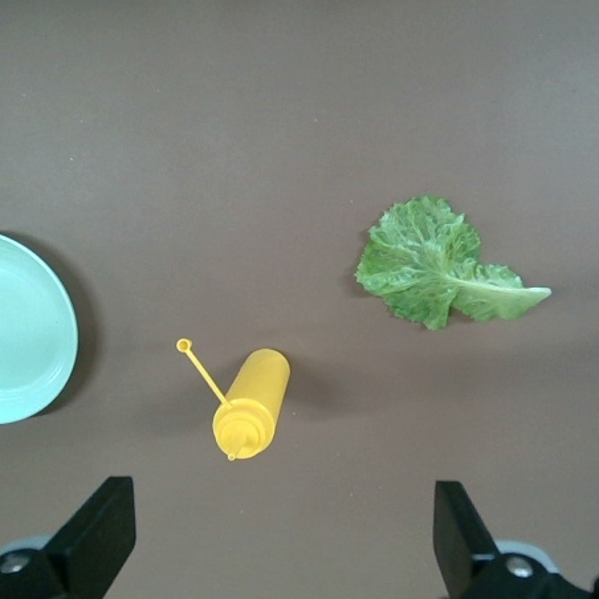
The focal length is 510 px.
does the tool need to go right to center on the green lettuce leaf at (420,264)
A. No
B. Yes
B.
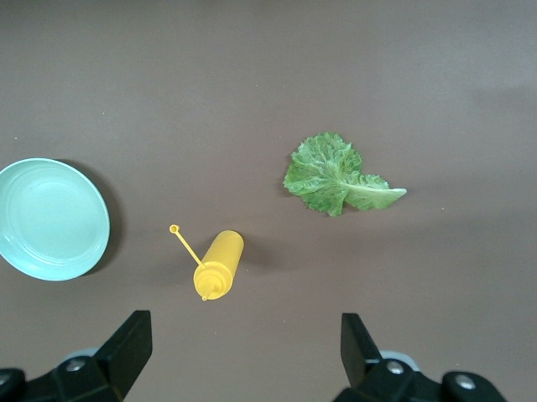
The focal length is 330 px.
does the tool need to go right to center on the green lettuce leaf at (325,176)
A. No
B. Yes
B.
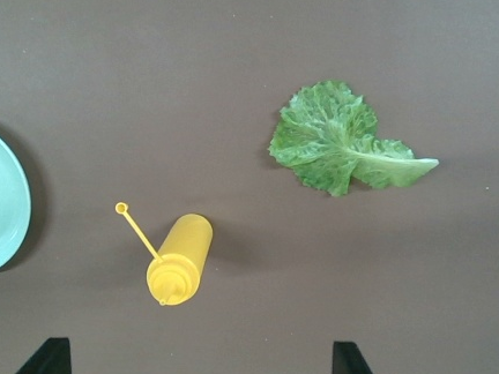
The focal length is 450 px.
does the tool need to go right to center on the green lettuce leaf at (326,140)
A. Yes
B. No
A.
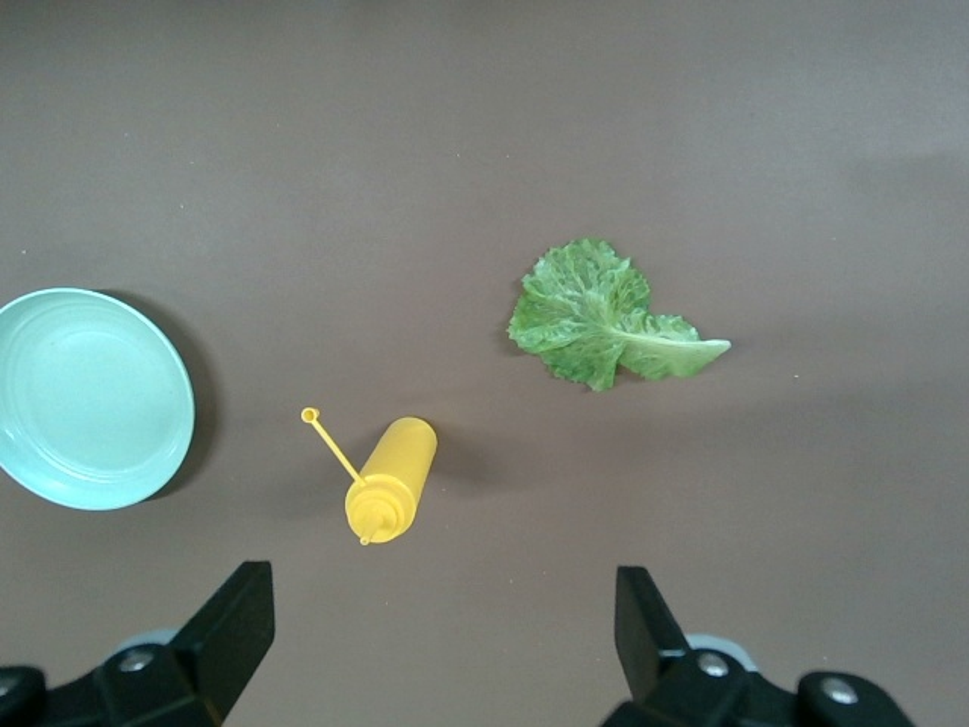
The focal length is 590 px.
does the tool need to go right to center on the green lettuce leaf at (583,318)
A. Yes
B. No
A.
